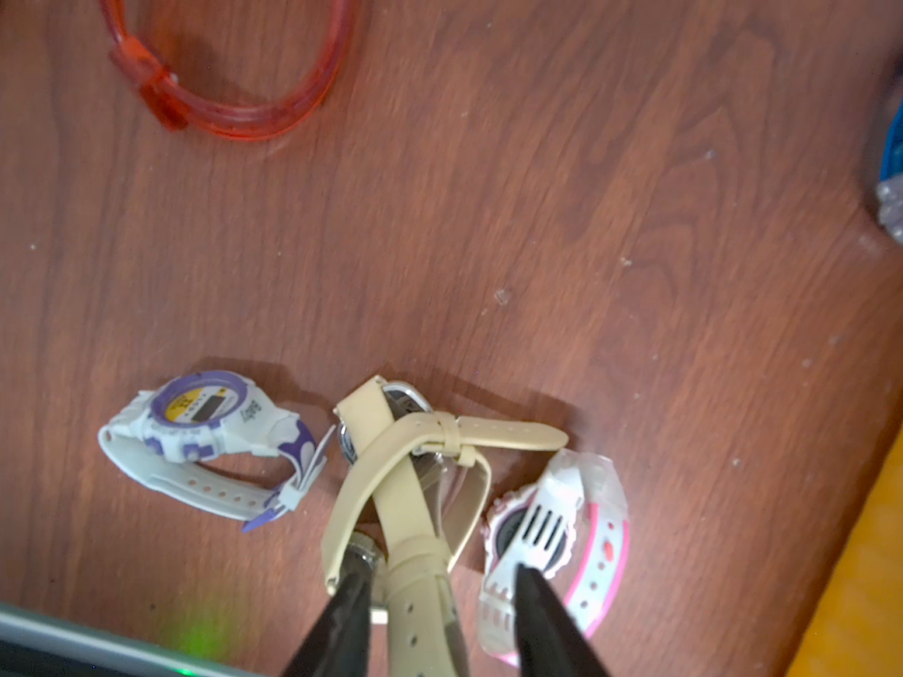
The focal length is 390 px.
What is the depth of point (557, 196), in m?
0.13
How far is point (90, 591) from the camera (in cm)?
15.0
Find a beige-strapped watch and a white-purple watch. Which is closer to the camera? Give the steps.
Beige-strapped watch: at (428, 669), depth ≈ 7.8 cm
White-purple watch: at (211, 416), depth ≈ 11.8 cm
Compare the depths: 7.8 < 11.8
Answer: beige-strapped watch
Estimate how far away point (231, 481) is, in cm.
14.4
